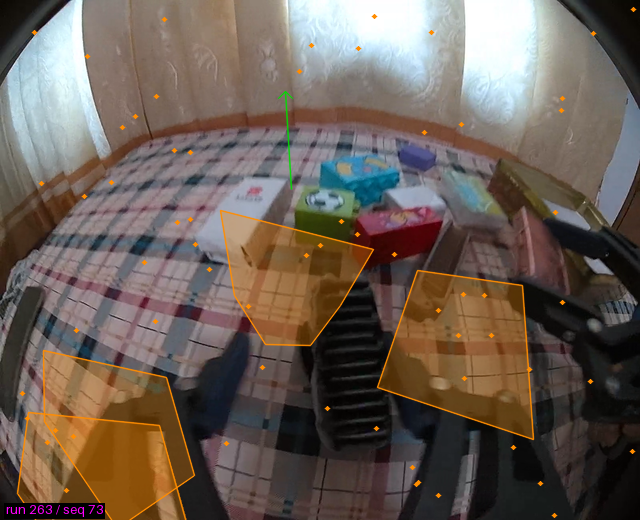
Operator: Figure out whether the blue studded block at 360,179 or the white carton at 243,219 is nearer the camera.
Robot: the white carton
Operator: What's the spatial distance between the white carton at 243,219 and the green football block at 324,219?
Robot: about 5.4 centimeters
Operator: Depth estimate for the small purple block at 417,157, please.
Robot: about 25.6 centimeters
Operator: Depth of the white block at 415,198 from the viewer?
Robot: about 18.6 centimeters
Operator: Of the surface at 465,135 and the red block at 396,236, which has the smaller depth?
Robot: the red block at 396,236
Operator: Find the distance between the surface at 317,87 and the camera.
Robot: about 29.7 centimeters
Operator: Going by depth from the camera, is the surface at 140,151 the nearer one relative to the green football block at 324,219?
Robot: no
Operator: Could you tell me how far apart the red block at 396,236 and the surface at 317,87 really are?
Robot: about 30.5 centimeters
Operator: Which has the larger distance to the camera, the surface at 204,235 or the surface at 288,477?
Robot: the surface at 204,235
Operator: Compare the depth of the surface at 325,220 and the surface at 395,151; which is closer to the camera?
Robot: the surface at 325,220
